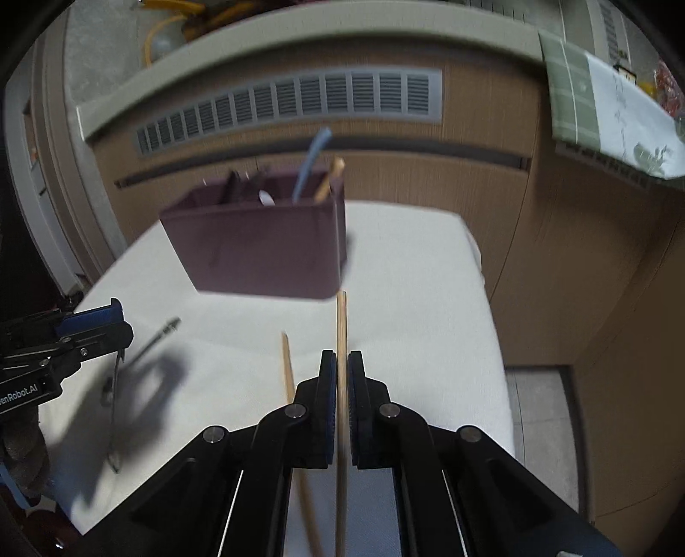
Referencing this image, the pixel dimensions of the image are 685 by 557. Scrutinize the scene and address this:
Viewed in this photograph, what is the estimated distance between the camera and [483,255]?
0.42 m

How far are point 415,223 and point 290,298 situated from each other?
0.690 feet

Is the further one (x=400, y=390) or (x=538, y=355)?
(x=538, y=355)

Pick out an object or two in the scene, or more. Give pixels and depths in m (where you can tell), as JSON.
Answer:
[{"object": "white-clothed table", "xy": [428, 300], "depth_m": 0.248}, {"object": "vent grille", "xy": [299, 103], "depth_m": 0.309}, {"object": "spatula handle", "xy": [113, 407]}, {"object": "wooden chopstick", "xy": [342, 317]}, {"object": "maroon utensil bin", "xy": [257, 253], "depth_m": 0.225}, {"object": "green cloth", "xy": [599, 103]}]

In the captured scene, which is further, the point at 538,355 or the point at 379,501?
the point at 538,355

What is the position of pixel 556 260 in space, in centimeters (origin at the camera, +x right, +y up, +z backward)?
(41.2, 5.8, -37.8)

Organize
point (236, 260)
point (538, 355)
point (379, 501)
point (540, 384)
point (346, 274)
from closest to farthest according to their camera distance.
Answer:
point (379, 501) < point (236, 260) < point (346, 274) < point (538, 355) < point (540, 384)

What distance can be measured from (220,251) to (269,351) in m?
0.10

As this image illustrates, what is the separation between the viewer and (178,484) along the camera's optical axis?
43mm

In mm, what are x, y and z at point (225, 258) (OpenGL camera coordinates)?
(-110, 32, -235)

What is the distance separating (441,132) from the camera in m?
0.30

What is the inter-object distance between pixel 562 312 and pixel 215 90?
2.706 ft

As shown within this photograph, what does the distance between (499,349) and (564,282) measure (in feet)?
1.28

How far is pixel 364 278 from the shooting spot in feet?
0.91

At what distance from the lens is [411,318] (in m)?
0.23

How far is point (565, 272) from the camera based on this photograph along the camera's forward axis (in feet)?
1.27

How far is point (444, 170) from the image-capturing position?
33.9cm

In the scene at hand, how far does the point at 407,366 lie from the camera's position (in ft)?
0.65
